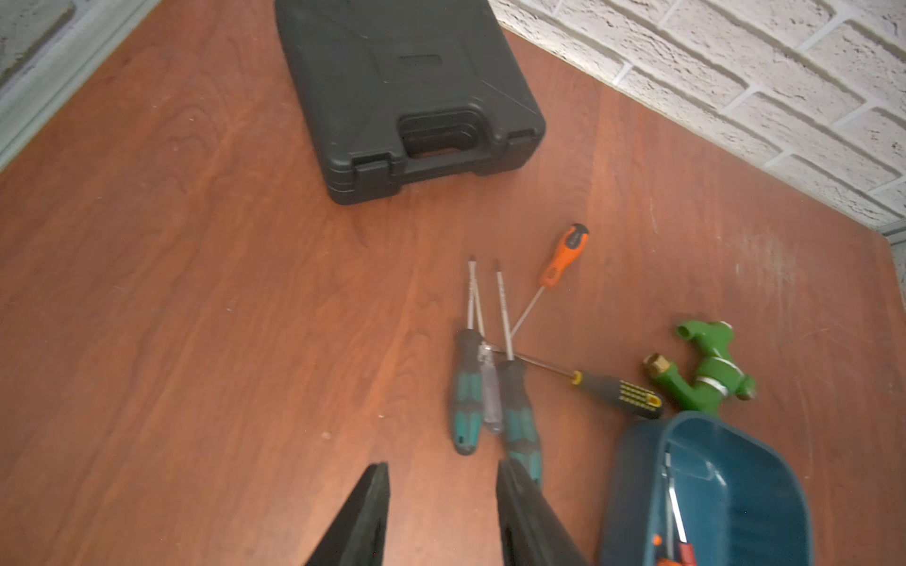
**Question:** If the green plastic tap fitting seen at (x=722, y=380) and the small orange-handled screwdriver seen at (x=571, y=246) were packed in a box in reverse order from how the photo shows them, which side would the small orange-handled screwdriver seen at (x=571, y=246) be on, left or right?
a: right
b: left
**Answer:** a

**Question:** Does the right side of the frame lie nearer to the green plastic tap fitting seen at (x=722, y=380) than the left side does?
a: no
b: yes
**Answer:** b

**Question:** If I add a logo on one half, which half keeps it off the black-and-yellow screwdriver seen at (x=630, y=397), left or right?
a: right
b: left
**Answer:** b

